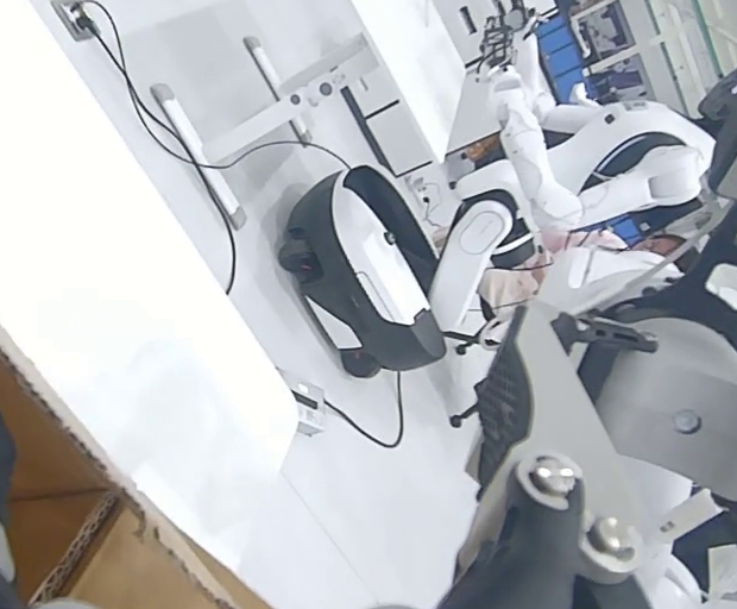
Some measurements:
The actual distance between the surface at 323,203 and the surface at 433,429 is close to 124 centimeters.
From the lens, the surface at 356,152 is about 280 centimeters away.
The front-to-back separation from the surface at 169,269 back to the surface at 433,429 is 209 centimeters.
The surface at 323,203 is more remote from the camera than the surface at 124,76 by 37 centimeters.
